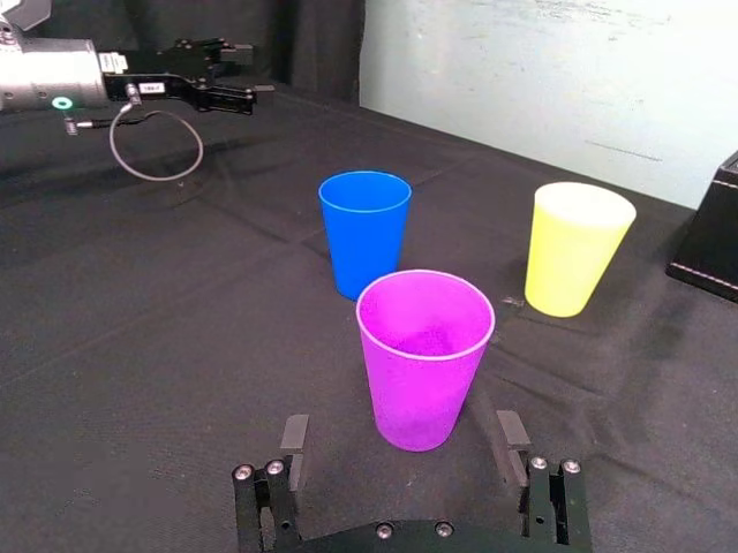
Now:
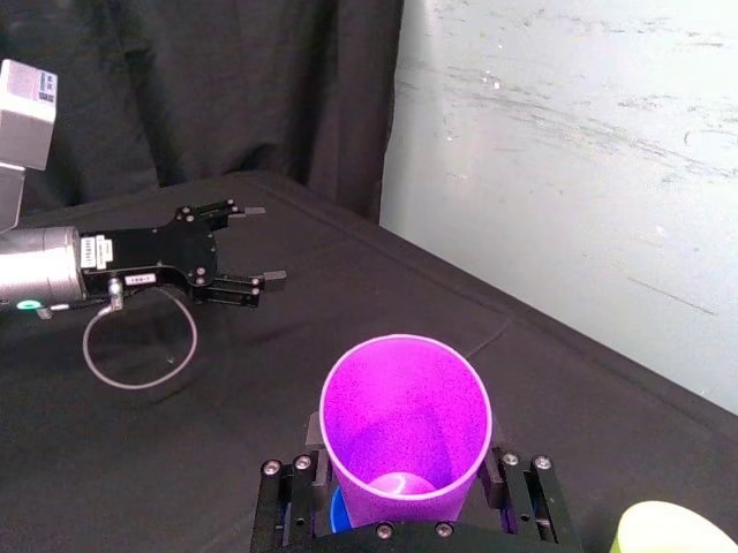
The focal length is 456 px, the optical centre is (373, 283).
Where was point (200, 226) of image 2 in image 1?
[197, 52]
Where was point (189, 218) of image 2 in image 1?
[188, 46]
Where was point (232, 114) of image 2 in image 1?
[214, 15]
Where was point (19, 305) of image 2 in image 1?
[54, 102]
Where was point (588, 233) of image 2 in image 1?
[548, 104]
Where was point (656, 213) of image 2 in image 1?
[605, 73]
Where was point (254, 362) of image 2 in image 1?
[252, 184]
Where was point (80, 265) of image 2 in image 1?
[101, 70]
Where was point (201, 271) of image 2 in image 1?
[202, 79]
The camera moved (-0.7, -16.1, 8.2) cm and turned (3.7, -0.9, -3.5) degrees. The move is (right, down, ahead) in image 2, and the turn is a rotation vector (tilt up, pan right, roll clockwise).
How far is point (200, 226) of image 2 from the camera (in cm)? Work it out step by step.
Match in image 1: (197, 52)
Lens distortion: small
Without the rotation = (197, 52) rotated by (-3.7, 0.9, 3.5) degrees = (223, 79)
Parallax in y = 79 − 226 = -147 px
Pixels from centre = 79 − 283 = -204 px
Depth = (focal length × move down − pixels from centre × move ahead) / parallax = (456 × (-16.1) − (-204) × 8.2) / (-147) = (-7341.6 − (-1672.8)) / (-147) = -5668.8 / (-147) = 38.6 cm
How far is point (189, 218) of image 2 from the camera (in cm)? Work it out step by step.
Match in image 1: (188, 46)
Lens distortion: small
Without the rotation = (188, 46) rotated by (-3.7, 0.9, 3.5) degrees = (215, 73)
Parallax in y = 73 − 218 = -145 px
Pixels from centre = 73 − 283 = -210 px
Depth = (focal length × move down − pixels from centre × move ahead) / parallax = (456 × (-16.1) − (-210) × 8.2) / (-145) = (-7341.6 − (-1722)) / (-145) = -5619.6 / (-145) = 38.8 cm
